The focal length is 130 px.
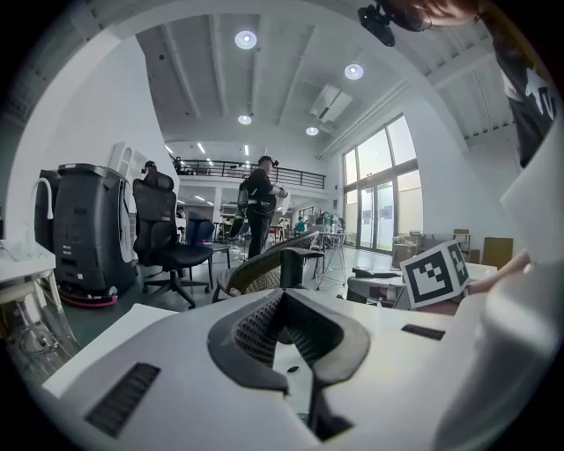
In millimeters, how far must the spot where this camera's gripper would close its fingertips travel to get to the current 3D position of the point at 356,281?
182

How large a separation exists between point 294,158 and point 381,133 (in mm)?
3813

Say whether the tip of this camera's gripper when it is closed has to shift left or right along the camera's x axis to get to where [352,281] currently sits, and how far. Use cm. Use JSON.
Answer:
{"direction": "right", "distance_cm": 13.1}

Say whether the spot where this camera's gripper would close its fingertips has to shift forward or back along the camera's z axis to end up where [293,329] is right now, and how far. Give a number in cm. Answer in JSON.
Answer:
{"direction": "back", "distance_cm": 2.2}

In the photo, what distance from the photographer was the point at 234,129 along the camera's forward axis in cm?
516.3

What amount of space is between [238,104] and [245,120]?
1343 mm

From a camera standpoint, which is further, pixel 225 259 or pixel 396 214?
pixel 396 214

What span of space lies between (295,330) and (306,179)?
6.67 m

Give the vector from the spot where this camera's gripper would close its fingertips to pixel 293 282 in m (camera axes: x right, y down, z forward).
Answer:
(0.012, 0.042, 0.100)

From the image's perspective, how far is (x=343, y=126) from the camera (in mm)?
4388

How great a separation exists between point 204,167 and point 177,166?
1.29 meters

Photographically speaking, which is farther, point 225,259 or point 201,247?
point 225,259

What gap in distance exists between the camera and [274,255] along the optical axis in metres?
0.45

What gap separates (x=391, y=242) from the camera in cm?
331.6

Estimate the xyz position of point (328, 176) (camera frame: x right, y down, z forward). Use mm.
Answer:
(2352, -2383, 6190)

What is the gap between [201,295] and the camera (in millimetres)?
1033

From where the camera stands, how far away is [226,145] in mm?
5520

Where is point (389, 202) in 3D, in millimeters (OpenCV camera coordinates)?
(3386, -705, 3477)

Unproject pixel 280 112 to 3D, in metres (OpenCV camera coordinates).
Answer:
(0.000, -4.909, 4.810)

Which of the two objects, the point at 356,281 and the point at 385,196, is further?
the point at 385,196

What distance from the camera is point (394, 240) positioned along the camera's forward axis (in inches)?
116.87

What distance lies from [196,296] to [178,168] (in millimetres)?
6453

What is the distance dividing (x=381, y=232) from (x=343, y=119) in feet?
15.15

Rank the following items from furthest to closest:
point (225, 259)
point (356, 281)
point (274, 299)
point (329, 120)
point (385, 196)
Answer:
point (329, 120) → point (385, 196) → point (225, 259) → point (356, 281) → point (274, 299)

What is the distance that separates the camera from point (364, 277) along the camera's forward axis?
0.742 feet

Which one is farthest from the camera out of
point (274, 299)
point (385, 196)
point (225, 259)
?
point (385, 196)

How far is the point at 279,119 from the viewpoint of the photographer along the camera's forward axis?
16.700 feet
